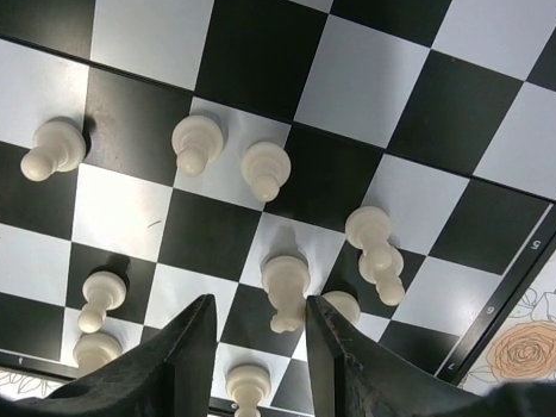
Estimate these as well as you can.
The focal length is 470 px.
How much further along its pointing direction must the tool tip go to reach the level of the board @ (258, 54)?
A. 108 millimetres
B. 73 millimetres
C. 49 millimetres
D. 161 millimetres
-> C
